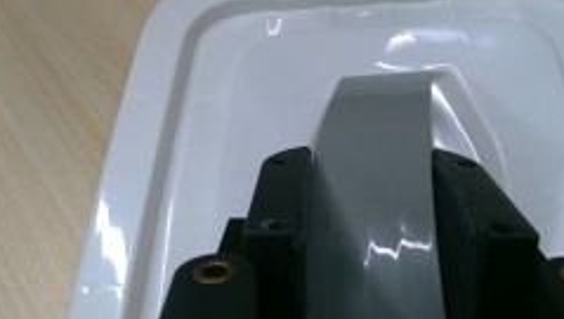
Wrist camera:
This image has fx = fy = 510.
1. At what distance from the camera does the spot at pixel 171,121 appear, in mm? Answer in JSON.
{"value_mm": 167}
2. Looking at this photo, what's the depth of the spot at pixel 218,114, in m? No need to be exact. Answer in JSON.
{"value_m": 0.17}
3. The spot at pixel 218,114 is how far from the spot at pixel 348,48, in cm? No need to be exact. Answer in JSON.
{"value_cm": 5}
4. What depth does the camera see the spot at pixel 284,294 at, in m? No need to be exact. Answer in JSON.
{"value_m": 0.07}
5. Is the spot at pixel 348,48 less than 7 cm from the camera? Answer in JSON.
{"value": false}
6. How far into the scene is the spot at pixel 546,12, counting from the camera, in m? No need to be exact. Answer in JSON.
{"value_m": 0.17}
